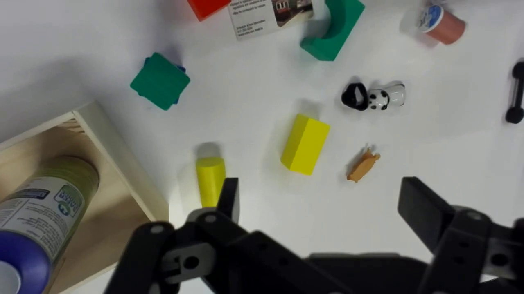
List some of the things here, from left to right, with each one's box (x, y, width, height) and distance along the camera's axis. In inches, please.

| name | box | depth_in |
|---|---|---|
| wooden box | [0, 102, 168, 192] | 11.8 |
| spray can | [0, 156, 99, 138] | 7.2 |
| green square block | [130, 53, 60, 57] | 7.8 |
| yellow cylinder block | [196, 157, 30, 50] | 11.6 |
| white printed card | [228, 0, 86, 40] | 11.4 |
| yellow rectangular block | [281, 114, 49, 61] | 12.3 |
| green square block | [300, 0, 65, 61] | 11.2 |
| orange toy animal | [347, 148, 33, 35] | 14.3 |
| panda figurine | [368, 83, 38, 28] | 13.8 |

